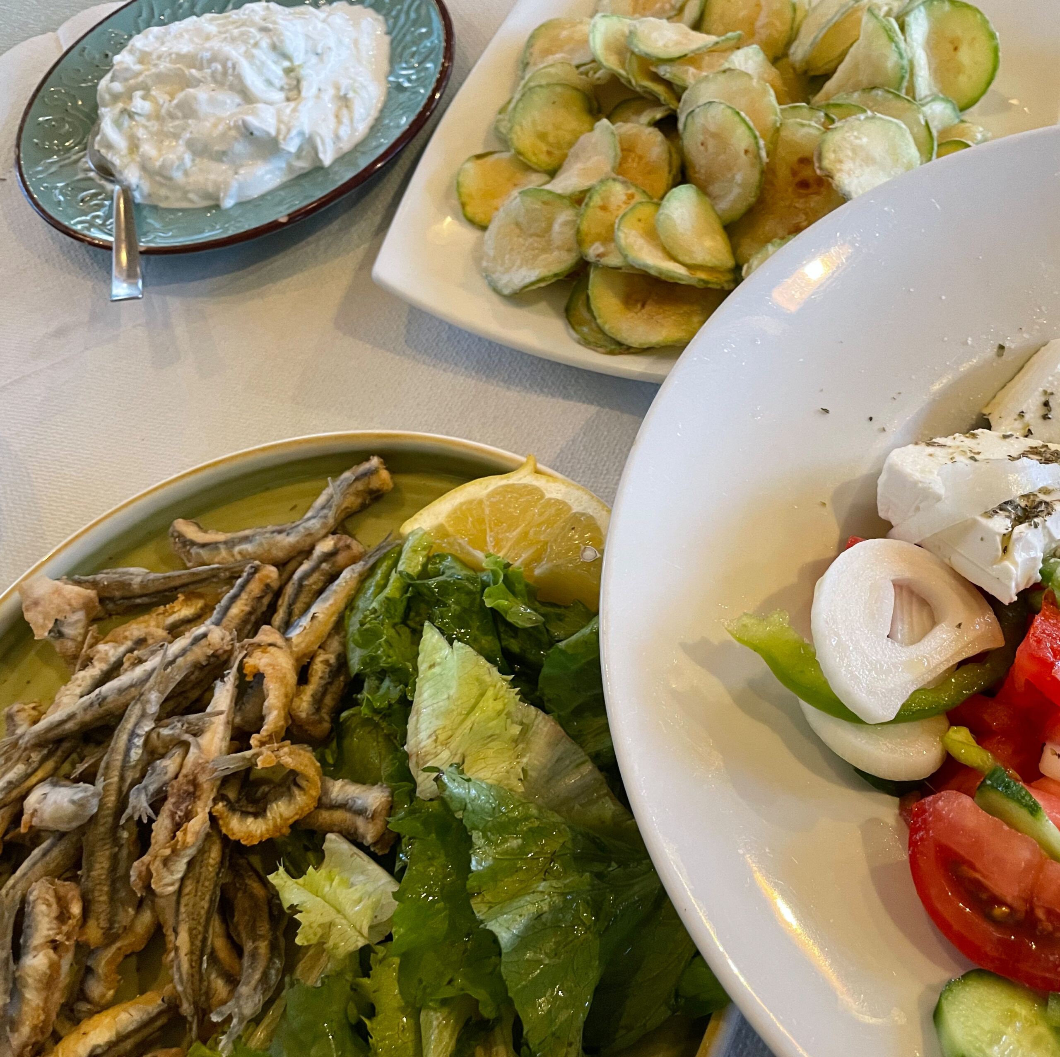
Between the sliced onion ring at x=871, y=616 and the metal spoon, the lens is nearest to the sliced onion ring.
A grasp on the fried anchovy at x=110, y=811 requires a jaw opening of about 1.3 centimetres.
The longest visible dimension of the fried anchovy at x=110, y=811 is 9.8 centimetres.
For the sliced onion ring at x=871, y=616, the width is 4.5 centimetres.
